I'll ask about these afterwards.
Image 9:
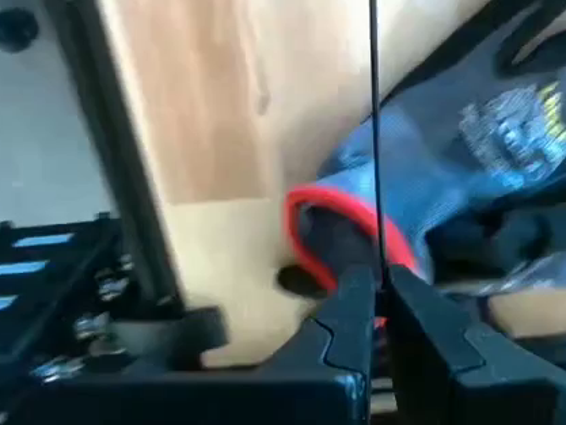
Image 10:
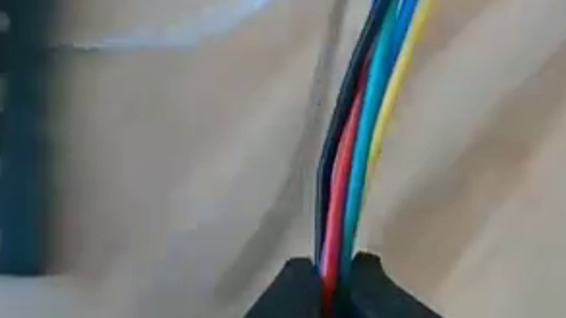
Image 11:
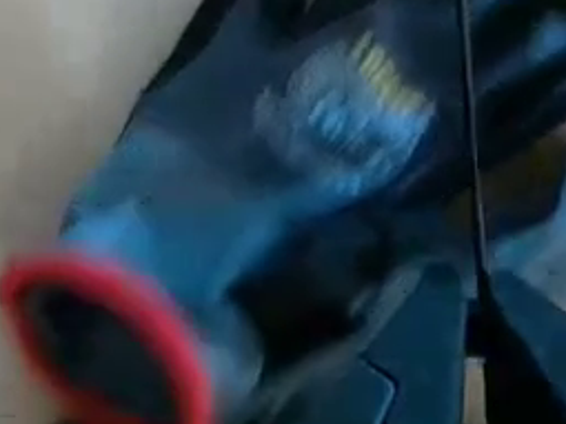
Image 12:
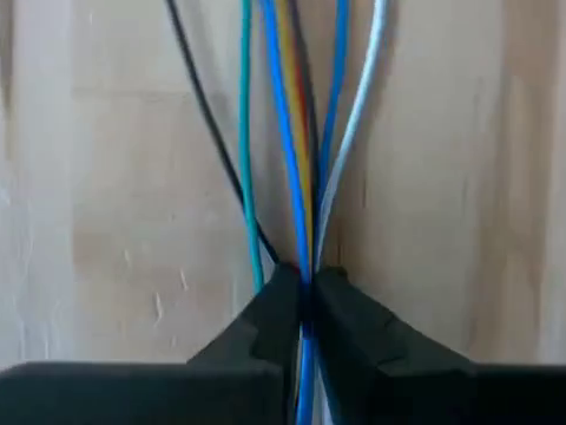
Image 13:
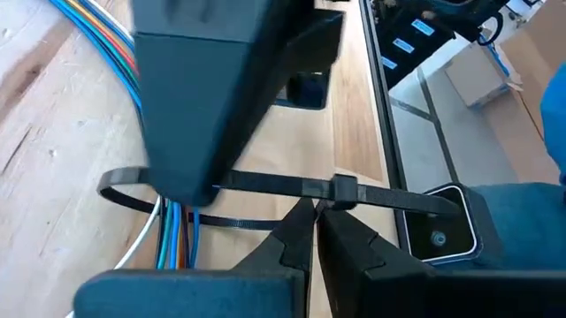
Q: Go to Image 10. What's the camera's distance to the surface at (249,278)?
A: Approximately 20.4 cm.
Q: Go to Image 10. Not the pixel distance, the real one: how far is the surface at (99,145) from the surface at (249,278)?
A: Approximately 6.5 cm.
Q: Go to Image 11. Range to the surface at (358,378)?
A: Approximately 6.9 cm.
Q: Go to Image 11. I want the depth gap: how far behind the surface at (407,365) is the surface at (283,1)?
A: Approximately 12.6 cm.
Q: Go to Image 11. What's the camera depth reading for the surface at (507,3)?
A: Approximately 20.1 cm.
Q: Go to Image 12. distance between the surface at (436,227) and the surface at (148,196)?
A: Approximately 6.4 cm.
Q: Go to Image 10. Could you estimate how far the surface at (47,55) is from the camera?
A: Approximately 20.3 cm.
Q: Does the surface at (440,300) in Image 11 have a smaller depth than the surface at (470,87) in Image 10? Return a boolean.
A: True
